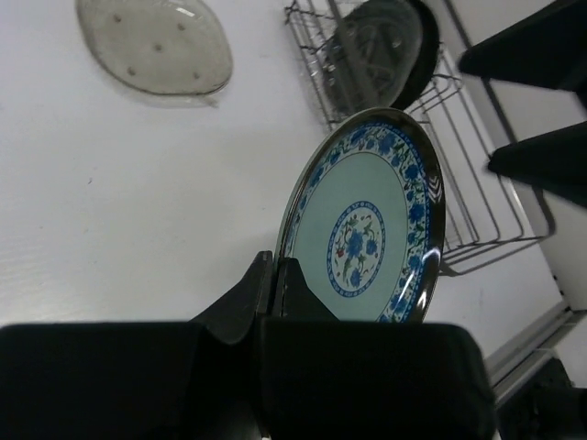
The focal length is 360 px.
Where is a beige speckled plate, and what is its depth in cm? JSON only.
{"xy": [163, 48], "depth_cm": 37.1}
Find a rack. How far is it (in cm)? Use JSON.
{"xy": [488, 225], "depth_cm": 57.2}
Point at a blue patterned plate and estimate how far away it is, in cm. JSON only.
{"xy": [363, 222], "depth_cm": 20.0}
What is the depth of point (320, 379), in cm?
3.1
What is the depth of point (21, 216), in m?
0.26
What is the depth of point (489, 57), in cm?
21.4
